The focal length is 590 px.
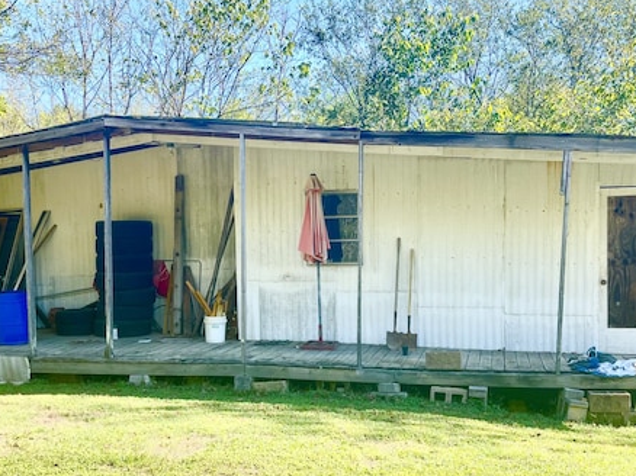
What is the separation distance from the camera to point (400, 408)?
5304mm

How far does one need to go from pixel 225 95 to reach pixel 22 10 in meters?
6.21

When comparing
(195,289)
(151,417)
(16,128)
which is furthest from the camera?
(16,128)

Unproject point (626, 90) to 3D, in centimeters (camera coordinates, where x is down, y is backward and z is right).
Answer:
(-311, -1252, 654)

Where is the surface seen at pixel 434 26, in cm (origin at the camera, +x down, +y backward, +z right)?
(-514, -1469, 287)

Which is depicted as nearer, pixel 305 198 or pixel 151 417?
pixel 151 417

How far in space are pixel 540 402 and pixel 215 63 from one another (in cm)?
1386

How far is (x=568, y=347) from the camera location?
6469 millimetres

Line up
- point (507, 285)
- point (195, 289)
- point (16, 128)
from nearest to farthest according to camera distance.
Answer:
point (507, 285) < point (195, 289) < point (16, 128)

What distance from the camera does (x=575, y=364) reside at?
567cm

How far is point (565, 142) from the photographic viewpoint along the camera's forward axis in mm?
5314

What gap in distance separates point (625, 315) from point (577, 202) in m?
1.37

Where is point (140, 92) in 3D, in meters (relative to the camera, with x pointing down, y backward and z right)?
(-4.17, -17.37, -5.12)

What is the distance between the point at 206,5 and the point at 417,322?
1263 centimetres

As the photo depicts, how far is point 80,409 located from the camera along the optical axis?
5.10m

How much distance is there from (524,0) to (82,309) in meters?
14.6

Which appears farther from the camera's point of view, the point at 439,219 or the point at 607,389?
the point at 439,219

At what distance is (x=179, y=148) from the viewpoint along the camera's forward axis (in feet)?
27.3

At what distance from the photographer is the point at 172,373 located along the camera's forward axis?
618cm

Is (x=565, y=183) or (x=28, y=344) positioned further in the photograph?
(x=28, y=344)

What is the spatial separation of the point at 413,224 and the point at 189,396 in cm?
325

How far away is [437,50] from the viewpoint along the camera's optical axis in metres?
14.7

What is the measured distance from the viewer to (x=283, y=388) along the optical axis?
5.96 metres
